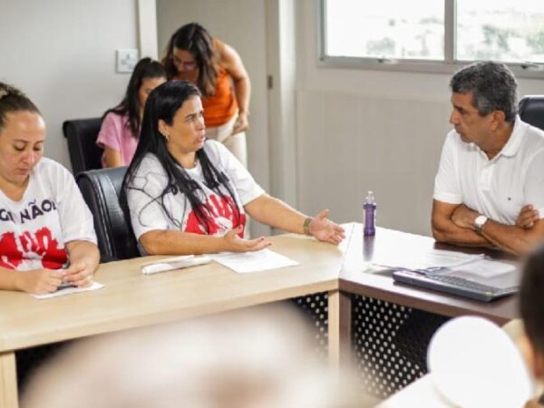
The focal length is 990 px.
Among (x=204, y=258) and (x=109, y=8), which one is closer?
(x=204, y=258)

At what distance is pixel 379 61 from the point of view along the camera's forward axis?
4.98 m

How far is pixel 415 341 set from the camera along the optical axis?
274 cm

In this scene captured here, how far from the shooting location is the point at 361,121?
508cm

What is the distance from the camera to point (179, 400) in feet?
8.74

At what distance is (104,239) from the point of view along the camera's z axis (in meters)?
3.11

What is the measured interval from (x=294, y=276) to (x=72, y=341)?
62 cm

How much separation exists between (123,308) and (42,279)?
260 mm

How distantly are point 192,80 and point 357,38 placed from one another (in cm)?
98

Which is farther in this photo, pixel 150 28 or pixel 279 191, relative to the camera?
pixel 279 191

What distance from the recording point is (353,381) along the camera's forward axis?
2.89 m

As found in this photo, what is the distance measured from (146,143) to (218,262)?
529 mm

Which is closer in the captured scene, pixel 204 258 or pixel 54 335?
pixel 54 335

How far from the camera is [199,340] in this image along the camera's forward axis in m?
2.68

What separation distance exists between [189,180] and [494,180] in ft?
3.04

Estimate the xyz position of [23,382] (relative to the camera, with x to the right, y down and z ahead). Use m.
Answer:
(-0.62, 0.45, 2.48)

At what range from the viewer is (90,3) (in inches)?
180

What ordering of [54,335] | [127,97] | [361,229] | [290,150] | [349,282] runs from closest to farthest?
[54,335] → [349,282] → [361,229] → [127,97] → [290,150]

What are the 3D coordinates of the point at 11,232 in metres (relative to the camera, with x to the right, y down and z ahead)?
(-0.72, 0.08, 2.73)

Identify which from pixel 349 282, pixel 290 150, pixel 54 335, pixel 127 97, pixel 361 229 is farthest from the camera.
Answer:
pixel 290 150

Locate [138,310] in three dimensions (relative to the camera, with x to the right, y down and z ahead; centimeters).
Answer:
(-32, 26, 239)

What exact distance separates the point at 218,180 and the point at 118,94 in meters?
1.71

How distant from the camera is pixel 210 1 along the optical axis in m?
5.75
